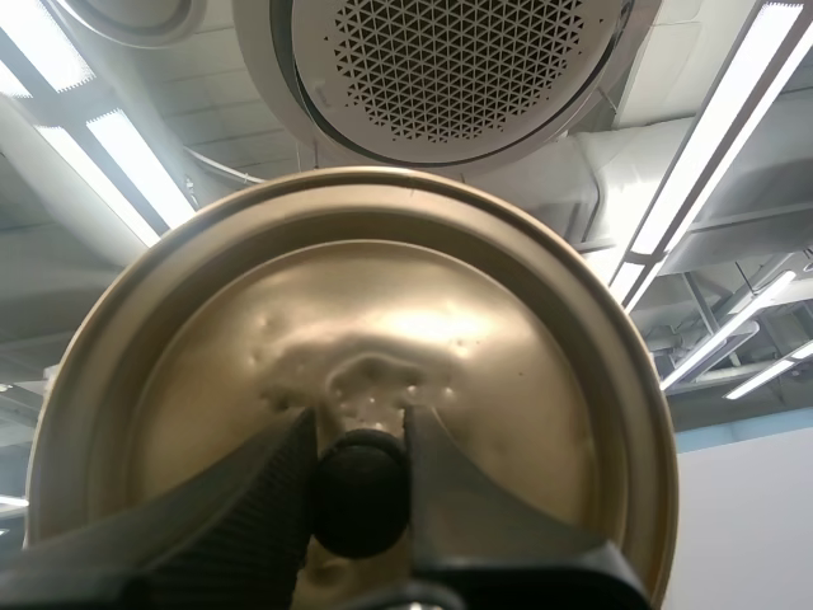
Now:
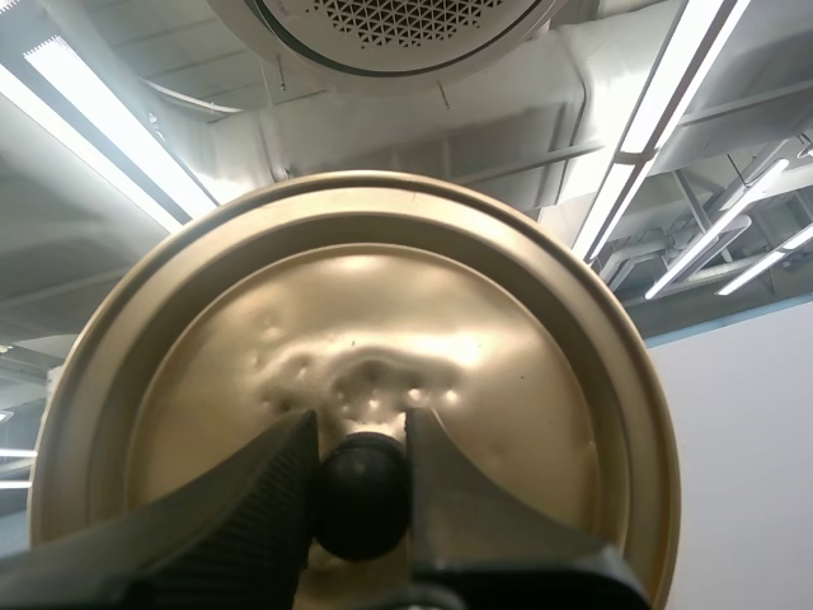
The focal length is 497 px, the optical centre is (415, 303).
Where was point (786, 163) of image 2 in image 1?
[793, 274]
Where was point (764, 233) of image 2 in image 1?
[772, 340]
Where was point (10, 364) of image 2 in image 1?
[7, 403]
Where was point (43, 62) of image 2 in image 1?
[101, 129]
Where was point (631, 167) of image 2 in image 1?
[641, 266]
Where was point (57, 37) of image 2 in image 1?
[119, 110]
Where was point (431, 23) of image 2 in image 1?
[459, 124]
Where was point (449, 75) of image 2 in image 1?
[471, 170]
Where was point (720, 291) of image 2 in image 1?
[729, 395]
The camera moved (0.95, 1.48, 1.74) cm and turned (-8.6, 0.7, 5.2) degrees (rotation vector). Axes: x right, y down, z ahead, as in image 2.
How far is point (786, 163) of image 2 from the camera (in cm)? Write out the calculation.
In image 1: (793, 274)
Lens distortion: small
With the camera's turn undone = (793, 274) rotated by (8.6, -0.7, -5.2) degrees = (785, 164)
Shift in x = 785 - 786 = -1 px, too small to triangulate
Depth ≈ 295.4 cm
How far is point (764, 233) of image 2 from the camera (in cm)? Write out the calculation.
In image 1: (772, 340)
Lens distortion: small
With the camera's turn undone = (772, 340) rotated by (8.6, -0.7, -5.2) degrees = (763, 233)
Shift in x = 763 - 764 = -1 px, too small to triangulate
Depth ≈ 457.9 cm
